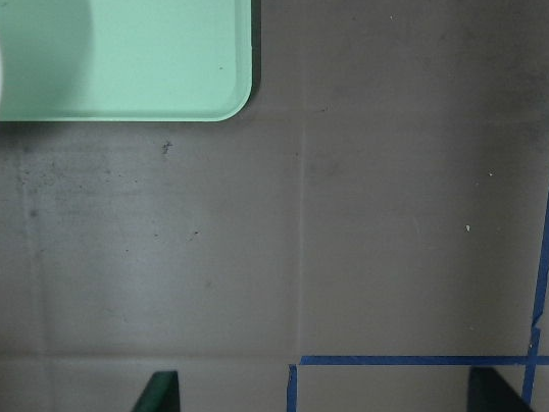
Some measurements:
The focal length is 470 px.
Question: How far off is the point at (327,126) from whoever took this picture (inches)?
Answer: 16.5

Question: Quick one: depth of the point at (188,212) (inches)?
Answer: 17.1

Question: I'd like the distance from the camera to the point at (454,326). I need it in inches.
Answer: 17.9

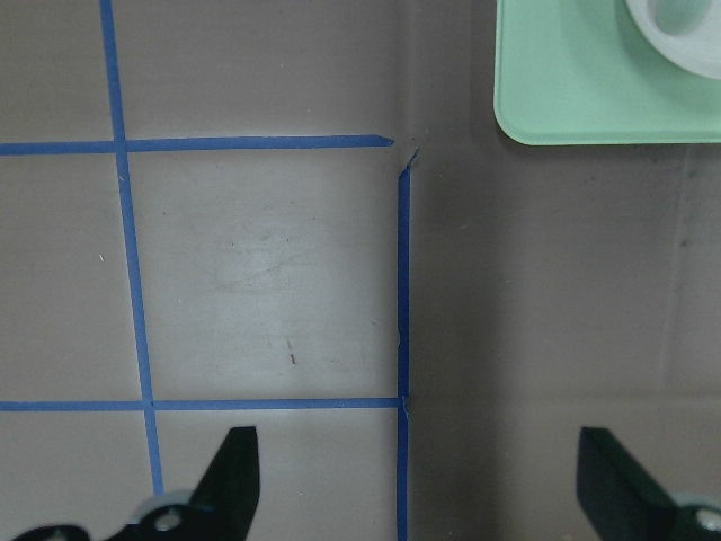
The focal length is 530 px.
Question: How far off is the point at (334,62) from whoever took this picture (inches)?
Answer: 17.0

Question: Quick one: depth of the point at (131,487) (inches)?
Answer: 20.5

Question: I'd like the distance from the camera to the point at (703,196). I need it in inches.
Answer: 17.9

